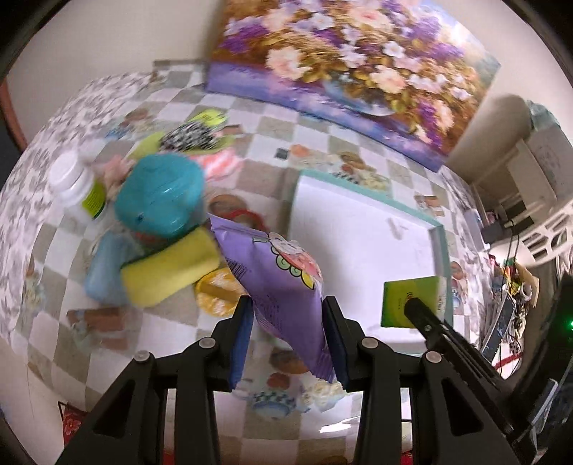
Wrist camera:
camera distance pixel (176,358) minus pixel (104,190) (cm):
-14.8
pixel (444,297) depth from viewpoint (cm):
15.1
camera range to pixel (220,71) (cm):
32.5
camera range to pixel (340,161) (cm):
36.2
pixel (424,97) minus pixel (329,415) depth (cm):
11.1
